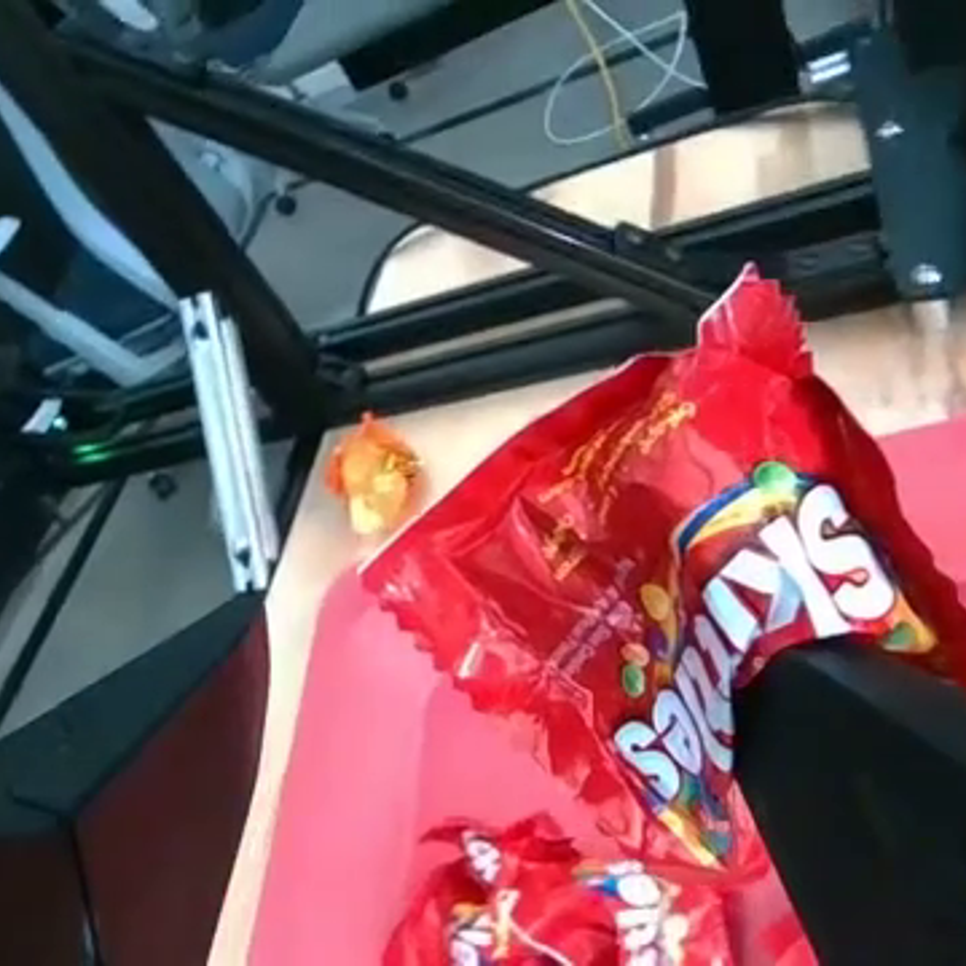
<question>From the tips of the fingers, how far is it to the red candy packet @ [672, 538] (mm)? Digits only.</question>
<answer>24</answer>
